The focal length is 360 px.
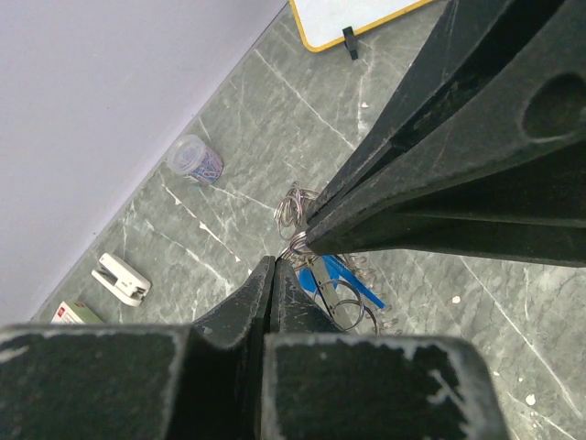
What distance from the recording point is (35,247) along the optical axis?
56.1 cm

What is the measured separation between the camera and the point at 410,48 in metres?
0.47

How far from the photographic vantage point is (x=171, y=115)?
60.6cm

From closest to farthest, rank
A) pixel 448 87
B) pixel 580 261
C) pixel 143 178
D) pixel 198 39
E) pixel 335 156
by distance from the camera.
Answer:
pixel 448 87
pixel 580 261
pixel 335 156
pixel 198 39
pixel 143 178

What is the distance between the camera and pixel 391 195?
81 mm

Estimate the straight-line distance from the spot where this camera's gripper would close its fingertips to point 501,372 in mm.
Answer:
260

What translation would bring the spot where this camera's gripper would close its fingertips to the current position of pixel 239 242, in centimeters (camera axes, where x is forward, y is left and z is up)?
(32.3, 7.0, -0.8)

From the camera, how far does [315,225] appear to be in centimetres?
11.2

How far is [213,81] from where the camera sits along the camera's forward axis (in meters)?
0.62

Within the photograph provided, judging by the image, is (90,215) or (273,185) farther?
(90,215)

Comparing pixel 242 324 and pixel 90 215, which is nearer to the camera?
pixel 242 324

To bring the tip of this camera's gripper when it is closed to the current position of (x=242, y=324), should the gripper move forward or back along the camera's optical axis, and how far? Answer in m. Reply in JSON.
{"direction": "back", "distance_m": 0.070}

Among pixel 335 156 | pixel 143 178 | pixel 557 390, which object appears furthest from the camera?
pixel 143 178

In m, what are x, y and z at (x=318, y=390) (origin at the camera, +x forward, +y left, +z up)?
(0.031, -0.002, -0.015)

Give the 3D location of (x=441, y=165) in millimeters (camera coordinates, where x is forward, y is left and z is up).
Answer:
(68, -29, 11)

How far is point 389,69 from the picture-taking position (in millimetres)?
471

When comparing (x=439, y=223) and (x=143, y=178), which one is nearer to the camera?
(x=439, y=223)

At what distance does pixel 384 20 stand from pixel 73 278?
2.024 ft

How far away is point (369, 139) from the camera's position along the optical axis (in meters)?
0.09

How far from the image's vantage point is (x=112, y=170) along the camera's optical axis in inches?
23.00

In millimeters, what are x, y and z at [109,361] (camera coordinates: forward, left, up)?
(33, 17, -13)

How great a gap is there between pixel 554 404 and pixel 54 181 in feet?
2.13

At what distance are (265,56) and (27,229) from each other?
1.511ft

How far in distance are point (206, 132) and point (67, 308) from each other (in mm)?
335

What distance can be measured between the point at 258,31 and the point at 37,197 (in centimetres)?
44.7

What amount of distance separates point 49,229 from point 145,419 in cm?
64.9

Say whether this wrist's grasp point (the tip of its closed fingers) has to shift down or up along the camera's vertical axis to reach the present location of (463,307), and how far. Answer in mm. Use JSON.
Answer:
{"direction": "down", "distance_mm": 61}
